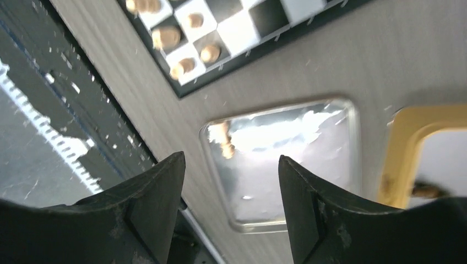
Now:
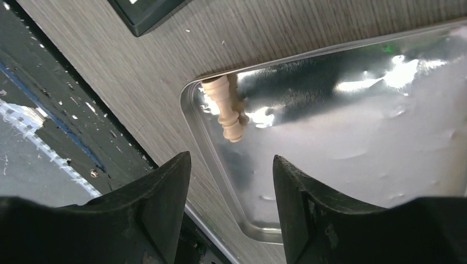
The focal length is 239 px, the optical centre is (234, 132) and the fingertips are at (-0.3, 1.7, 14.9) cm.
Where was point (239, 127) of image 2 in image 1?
[231, 150]
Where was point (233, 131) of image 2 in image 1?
[228, 152]
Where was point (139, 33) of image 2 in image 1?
[180, 99]
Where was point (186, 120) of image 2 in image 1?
[199, 147]
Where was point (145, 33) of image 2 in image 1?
[182, 98]
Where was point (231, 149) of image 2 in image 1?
[225, 164]
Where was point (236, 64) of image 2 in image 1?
[231, 114]
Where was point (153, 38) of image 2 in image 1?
[185, 100]
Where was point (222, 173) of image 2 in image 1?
[217, 182]
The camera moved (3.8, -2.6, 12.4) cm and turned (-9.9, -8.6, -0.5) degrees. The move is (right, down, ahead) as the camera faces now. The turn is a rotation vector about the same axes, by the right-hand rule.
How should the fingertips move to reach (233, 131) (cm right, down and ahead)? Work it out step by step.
In image 1: (228, 152)
Lens distortion: small
Corrected for the turn = (228, 152) rotated by (9.9, 8.6, 0.5) degrees = (264, 111)
Parallax in x = 264 - 233 = 31 px
Pixels from centre = 264 - 234 = 30 px
Depth = (focal length * move right - pixels from centre * move ahead) / parallax = (239 * 3.8 - 30 * 12.4) / 31 = (908.2 - 372) / 31 = 536.2 / 31 = 17.3 cm
Right of the camera = (x - centre x) * depth / focal length = (233 - 234) * 17.3 / 239 = -0.1 cm
Down from the camera = (y - centre y) * depth / focal length = (131 - 132) * 17.3 / 239 = -0.1 cm
From the fingertips = (right, down, depth) - fingertips = (-0.1, -0.1, 17.3) - (-0.3, 1.7, 14.9) = (0.2, -1.8, 2.4) cm
Would the fingertips close on that exact spot? no
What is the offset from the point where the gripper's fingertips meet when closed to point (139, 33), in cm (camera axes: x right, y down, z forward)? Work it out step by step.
In image 1: (180, 99)
Lens distortion: small
Corrected for the turn = (180, 99) rotated by (9.9, 8.6, 0.5) degrees = (216, 56)
Parallax in x = 216 - 139 = 77 px
Pixels from centre = 216 - 234 = -18 px
Depth = (focal length * move right - pixels from centre * move ahead) / parallax = (239 * 3.8 - (-18) * 12.4) / 77 = (908.2 - (-223.2)) / 77 = 1131.4 / 77 = 14.7 cm
Right of the camera = (x - centre x) * depth / focal length = (139 - 234) * 14.7 / 239 = -5.8 cm
Down from the camera = (y - centre y) * depth / focal length = (33 - 132) * 14.7 / 239 = -6.1 cm
From the fingertips = (right, down, depth) - fingertips = (-5.8, -6.1, 14.7) - (-0.3, 1.7, 14.9) = (-5.5, -7.8, -0.2) cm
Would the fingertips close on that exact spot? no
